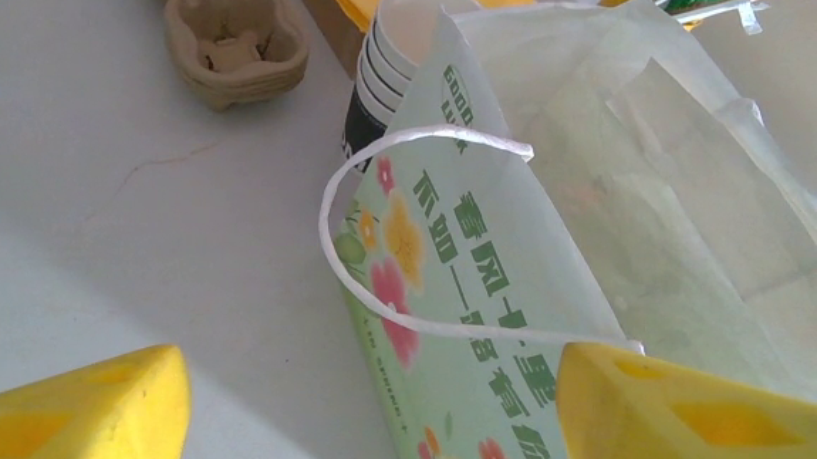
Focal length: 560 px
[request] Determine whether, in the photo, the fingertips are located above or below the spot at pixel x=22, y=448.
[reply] The fingertips appear above the spot at pixel x=22, y=448 in the photo.
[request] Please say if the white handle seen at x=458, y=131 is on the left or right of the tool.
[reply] It's right for the white handle seen at x=458, y=131.
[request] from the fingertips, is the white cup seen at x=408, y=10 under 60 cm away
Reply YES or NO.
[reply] YES
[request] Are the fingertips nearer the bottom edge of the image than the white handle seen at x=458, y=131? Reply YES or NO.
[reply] YES.
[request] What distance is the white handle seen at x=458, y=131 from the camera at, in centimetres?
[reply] Roughly 18.4 cm.
